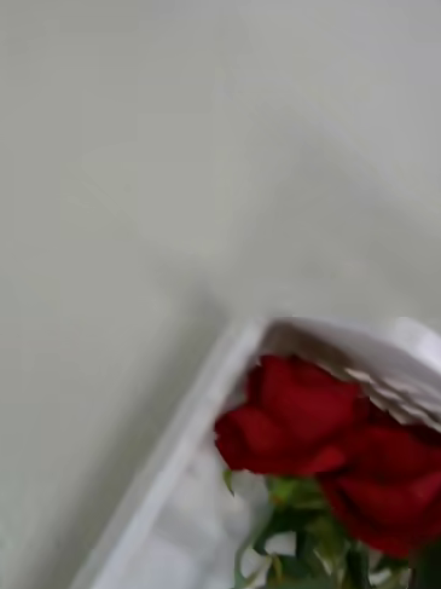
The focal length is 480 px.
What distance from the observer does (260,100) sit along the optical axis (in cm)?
30.7

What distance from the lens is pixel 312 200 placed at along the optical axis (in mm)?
322

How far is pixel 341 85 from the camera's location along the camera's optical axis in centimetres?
32.2

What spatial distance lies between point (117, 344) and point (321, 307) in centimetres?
14.0

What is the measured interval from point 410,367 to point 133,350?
15.8cm

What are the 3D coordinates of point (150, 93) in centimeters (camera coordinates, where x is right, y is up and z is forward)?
(-4.2, 11.9, 28.6)

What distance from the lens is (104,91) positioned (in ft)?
0.912

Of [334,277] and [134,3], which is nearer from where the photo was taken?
[134,3]

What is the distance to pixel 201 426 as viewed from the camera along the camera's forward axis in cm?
27.0

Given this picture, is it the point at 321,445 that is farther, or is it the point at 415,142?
the point at 415,142

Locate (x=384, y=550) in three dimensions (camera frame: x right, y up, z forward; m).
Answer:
(0.095, -0.149, 0.273)

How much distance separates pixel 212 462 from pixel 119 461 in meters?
0.062

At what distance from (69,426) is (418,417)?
0.217 metres

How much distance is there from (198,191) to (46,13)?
0.130 metres

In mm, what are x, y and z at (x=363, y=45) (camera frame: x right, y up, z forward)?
(93, 163, 325)

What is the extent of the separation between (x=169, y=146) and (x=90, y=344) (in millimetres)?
129

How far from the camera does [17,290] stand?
0.271 m

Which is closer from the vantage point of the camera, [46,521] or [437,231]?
[46,521]

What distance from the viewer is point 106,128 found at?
280 mm

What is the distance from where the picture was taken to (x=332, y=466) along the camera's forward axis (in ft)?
0.822

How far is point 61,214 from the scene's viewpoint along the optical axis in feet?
0.902
